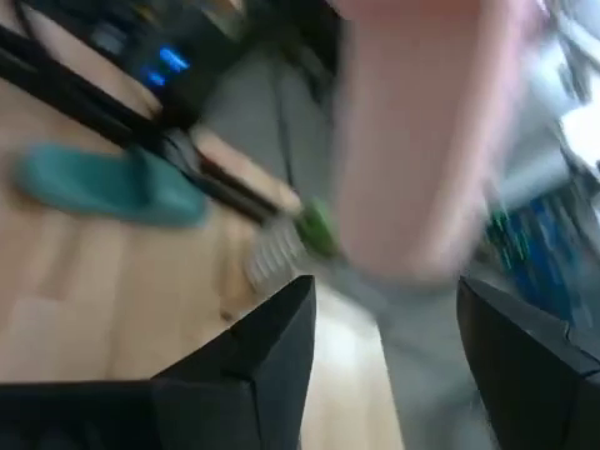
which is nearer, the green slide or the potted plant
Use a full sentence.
Between the green slide and the potted plant, the lens is nearest to the green slide.

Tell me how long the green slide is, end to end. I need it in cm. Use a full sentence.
Along its longest axis, the green slide measures 24.7 centimetres.

